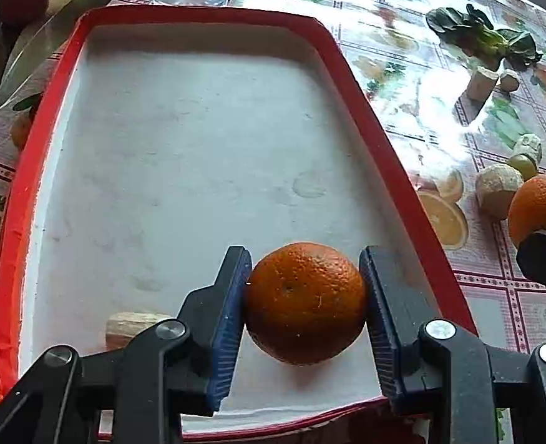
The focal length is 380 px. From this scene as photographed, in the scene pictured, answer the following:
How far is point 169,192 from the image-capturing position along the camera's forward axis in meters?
0.210

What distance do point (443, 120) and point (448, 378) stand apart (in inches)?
11.25

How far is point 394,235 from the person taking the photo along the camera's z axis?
212 mm

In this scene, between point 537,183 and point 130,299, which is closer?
point 537,183

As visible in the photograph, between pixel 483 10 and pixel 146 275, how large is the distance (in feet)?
1.906

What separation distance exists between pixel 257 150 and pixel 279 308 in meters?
0.155

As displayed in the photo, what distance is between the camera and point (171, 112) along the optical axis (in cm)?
24.5

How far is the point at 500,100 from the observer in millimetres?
346

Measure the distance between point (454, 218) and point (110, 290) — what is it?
210 mm

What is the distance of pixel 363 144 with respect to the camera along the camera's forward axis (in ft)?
0.806

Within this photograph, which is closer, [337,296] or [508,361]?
[508,361]

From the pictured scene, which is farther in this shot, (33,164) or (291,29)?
(291,29)

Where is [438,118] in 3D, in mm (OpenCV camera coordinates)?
(143, -87, 302)

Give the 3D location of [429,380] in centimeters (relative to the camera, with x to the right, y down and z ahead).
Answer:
(3.1, 3.4, 7.0)

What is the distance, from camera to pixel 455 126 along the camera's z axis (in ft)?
0.984

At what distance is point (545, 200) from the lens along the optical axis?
0.115m

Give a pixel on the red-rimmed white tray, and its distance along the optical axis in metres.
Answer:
(198, 148), 0.231 metres

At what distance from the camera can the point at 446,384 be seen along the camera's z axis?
64 millimetres
